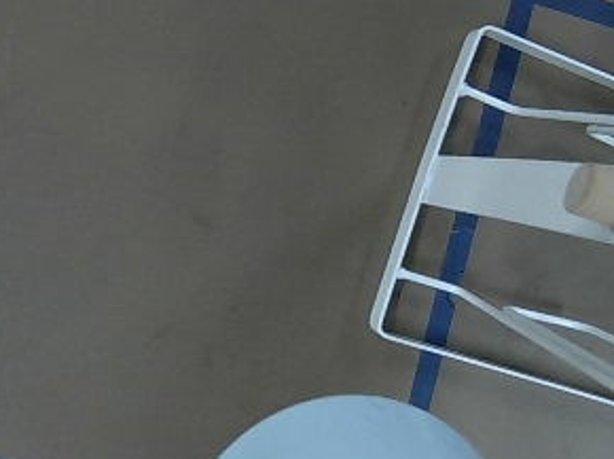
spatial distance point column 229, row 37 to point column 536, row 362 (cm): 19.0
measured distance point column 596, row 371 to point column 568, row 246 (cm): 5.6
camera range to point column 130, row 364 (cm): 39.3
distance camera to point column 155, row 248 (cm): 39.2
